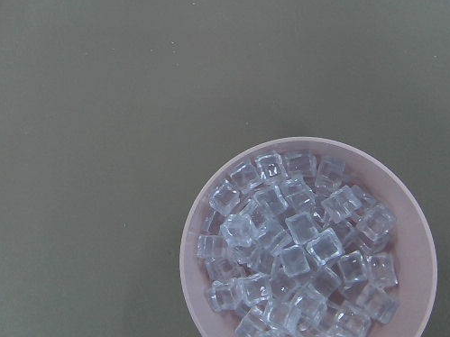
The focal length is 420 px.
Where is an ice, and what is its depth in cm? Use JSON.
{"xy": [302, 226], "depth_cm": 36.5}
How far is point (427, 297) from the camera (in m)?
0.321
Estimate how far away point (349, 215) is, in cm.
36.1
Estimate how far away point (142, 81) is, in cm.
45.7
